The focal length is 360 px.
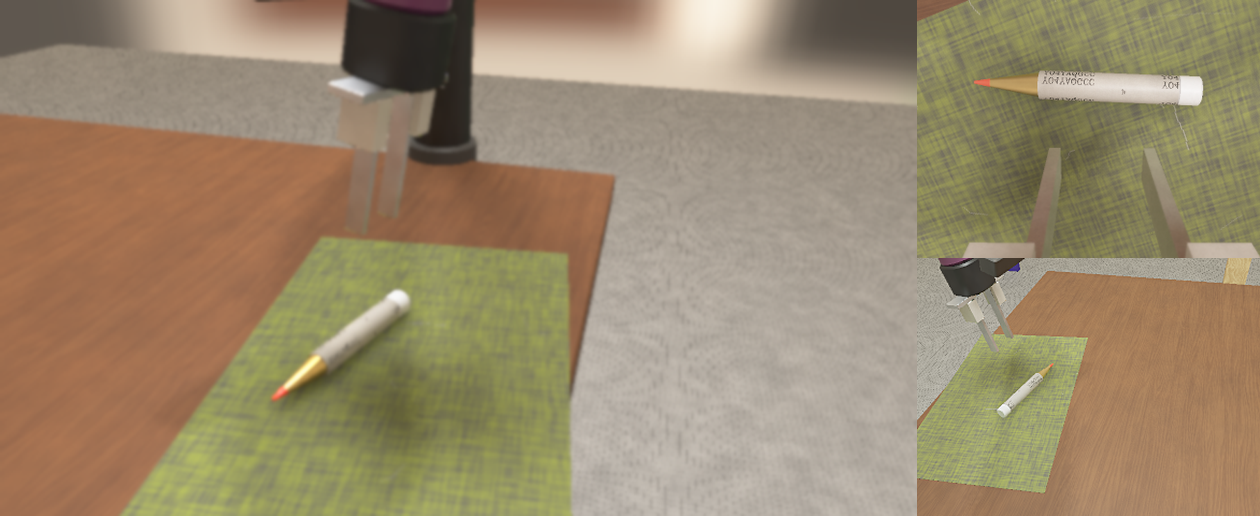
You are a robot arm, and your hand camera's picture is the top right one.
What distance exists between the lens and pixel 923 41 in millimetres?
235

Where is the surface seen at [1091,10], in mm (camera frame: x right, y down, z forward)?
(2, -75, 224)

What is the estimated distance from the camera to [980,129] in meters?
0.246

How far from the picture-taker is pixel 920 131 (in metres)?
0.249

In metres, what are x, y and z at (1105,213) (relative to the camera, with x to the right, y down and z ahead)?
(0.012, 0.060, 0.255)

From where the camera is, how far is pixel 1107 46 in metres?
0.228

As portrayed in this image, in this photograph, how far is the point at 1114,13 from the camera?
22.3cm

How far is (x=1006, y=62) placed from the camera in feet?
0.770

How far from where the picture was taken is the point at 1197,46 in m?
0.225

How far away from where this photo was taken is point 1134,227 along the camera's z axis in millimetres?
256

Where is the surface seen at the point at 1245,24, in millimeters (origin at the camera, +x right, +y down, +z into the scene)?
(99, -65, 220)

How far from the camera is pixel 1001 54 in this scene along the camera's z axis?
0.767 feet

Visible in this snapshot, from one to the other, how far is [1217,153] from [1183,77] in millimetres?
60
